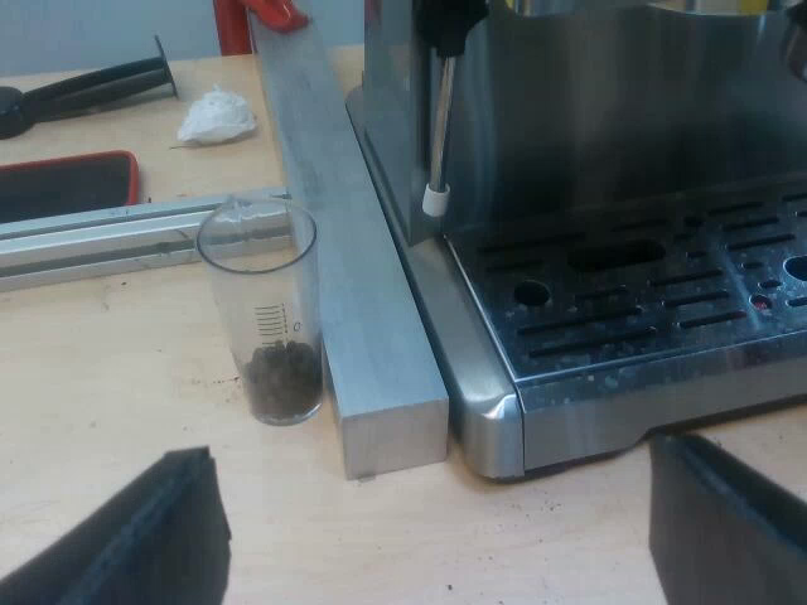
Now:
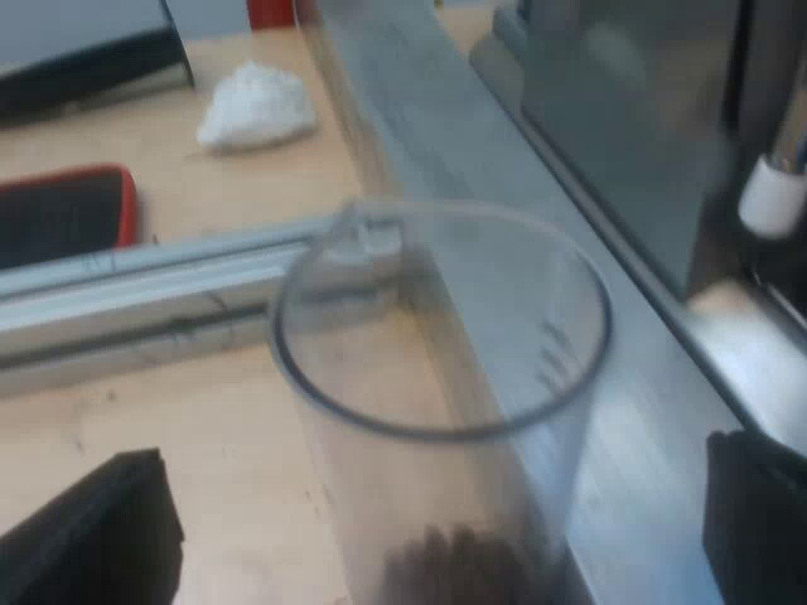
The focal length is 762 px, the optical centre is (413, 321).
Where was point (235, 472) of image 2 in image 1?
[188, 323]
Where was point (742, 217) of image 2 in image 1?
[423, 209]
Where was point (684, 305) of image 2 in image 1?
[411, 248]
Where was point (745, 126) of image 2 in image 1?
[425, 166]
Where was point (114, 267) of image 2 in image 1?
[127, 215]
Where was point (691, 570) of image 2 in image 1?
[369, 348]
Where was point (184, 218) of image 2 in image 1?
[167, 187]
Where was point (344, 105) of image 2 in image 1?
[270, 122]
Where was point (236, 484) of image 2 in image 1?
[188, 329]
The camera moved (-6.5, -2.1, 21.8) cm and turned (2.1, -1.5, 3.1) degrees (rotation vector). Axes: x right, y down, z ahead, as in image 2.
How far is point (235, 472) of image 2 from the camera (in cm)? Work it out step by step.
In image 1: (188, 323)
Lens distortion: small
With the camera's turn undone = (188, 323) rotated by (-2.1, 1.5, -3.1) degrees = (210, 362)
Parallax in y = 362 - 472 = -110 px
Pixels from centre = 362 - 321 = 41 px
Depth = (focal length · move down - pixels from centre · move ahead) / parallax = (762 · (-2.1) - 41 · 21.8) / (-110) = (-1600.2 - 893.8) / (-110) = -2494 / (-110) = 22.7 cm
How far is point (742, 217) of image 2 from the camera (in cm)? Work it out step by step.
In image 1: (423, 209)
Lens distortion: small
With the camera's turn undone = (423, 209) rotated by (-2.1, 1.5, -3.1) degrees = (438, 236)
Parallax in x = 438 - 742 = -304 px
Pixels from centre = 438 - 413 = 25 px
Depth = (focal length · move right - pixels from centre · move ahead) / parallax = (762 · (-6.5) - 25 · 21.8) / (-304) = (-4953 - 545) / (-304) = -5498 / (-304) = 18.1 cm
